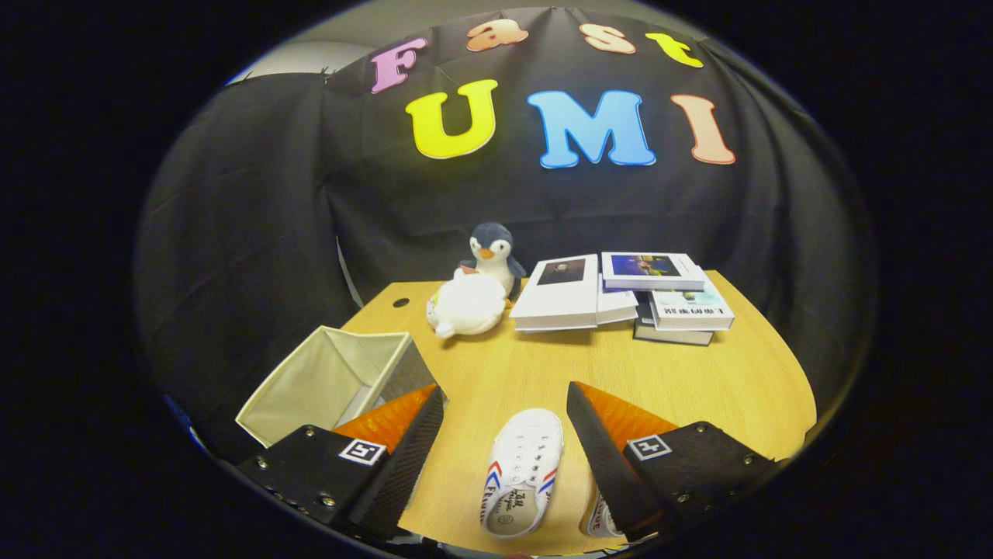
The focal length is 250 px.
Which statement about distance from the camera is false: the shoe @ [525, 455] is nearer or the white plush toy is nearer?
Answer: the white plush toy is nearer
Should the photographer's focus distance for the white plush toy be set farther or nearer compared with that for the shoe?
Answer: farther
